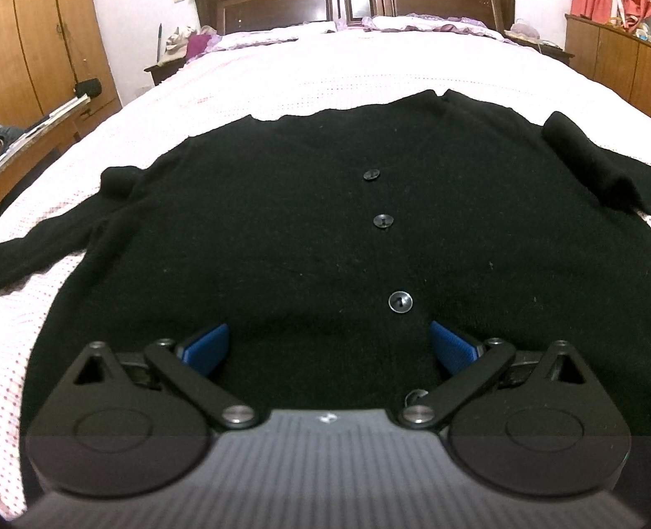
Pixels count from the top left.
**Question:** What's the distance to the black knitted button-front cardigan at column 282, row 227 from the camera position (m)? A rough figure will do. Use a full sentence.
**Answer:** In camera coordinates, the black knitted button-front cardigan at column 282, row 227 has a depth of 0.19 metres.

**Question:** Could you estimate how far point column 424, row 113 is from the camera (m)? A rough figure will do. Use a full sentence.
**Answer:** Point column 424, row 113 lies at roughly 0.29 metres from the camera.

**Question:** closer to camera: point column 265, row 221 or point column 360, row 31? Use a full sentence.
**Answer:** Looking at point column 265, row 221 and point column 360, row 31, the camera sits closer to point column 265, row 221.

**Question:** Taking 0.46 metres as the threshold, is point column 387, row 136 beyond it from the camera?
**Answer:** No.

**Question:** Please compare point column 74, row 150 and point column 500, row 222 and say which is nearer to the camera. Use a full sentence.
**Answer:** Of point column 500, row 222 and point column 74, row 150, the one nearer the lens is point column 500, row 222.

